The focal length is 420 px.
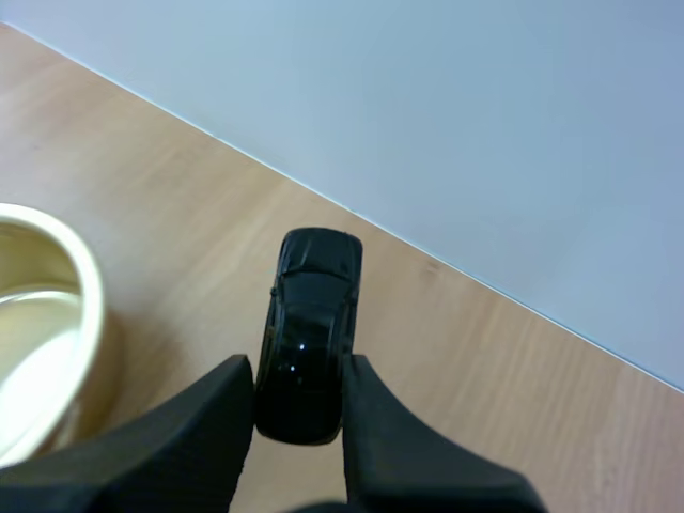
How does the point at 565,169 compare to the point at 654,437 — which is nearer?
the point at 565,169

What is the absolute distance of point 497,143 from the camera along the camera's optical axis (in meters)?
0.189

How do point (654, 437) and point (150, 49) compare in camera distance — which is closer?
point (654, 437)

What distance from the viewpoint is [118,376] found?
0.247 meters

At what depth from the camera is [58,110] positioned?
1.197 feet

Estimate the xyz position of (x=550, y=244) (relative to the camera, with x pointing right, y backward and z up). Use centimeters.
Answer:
(10.8, -21.6, 0.9)

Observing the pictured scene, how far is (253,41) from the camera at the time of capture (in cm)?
23.3

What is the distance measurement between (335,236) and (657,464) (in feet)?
0.756

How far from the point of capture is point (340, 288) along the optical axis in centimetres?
12.5

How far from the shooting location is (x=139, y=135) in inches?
13.78

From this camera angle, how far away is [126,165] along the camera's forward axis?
333mm

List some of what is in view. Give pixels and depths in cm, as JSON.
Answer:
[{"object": "small black toy car", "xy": [309, 330], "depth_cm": 11.8}]

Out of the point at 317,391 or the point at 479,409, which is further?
the point at 479,409

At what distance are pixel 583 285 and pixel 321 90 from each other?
0.180 m

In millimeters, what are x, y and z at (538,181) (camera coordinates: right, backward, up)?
(90, -191, 37)

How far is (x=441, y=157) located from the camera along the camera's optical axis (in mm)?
215

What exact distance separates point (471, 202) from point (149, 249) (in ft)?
0.723

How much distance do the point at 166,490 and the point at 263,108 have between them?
253 millimetres
